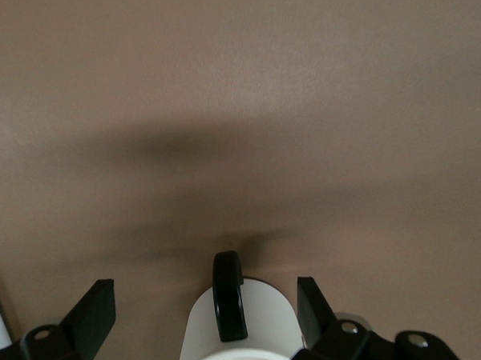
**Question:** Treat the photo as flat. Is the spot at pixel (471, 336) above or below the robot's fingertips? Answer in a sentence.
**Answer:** In the photo, the spot at pixel (471, 336) is below the robot's fingertips.

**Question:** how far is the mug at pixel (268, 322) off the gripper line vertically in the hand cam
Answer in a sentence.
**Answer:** That's 4 centimeters down, gripper frame.

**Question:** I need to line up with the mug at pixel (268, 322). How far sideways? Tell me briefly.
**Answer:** Roughly 4 centimeters right.

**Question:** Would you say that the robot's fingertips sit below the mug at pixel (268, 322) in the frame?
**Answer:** No.

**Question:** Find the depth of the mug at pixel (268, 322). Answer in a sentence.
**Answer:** The camera is 19 centimeters from the mug at pixel (268, 322).

